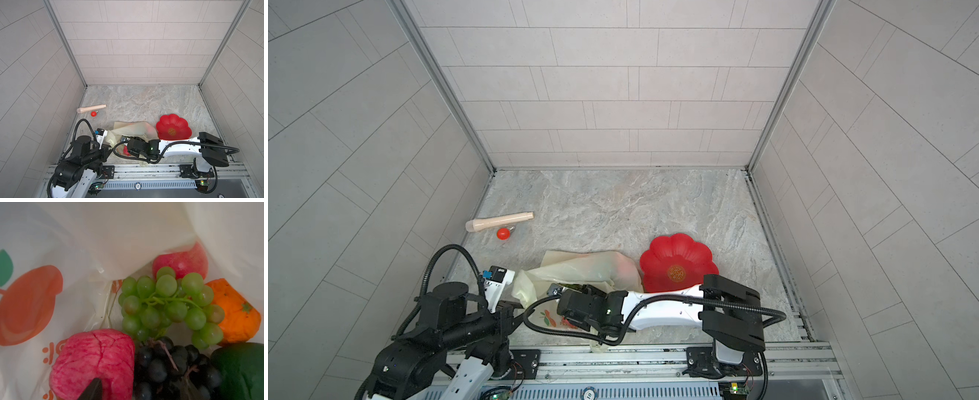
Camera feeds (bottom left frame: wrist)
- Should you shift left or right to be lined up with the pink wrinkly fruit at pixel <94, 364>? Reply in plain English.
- To bring the tool in line with the pink wrinkly fruit at pixel <94, 364>, nudge it left.
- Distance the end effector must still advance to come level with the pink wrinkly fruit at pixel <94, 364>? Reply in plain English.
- In the pointing direction, the distance still to close between the jaws and the pink wrinkly fruit at pixel <94, 364> is 0.008 m.
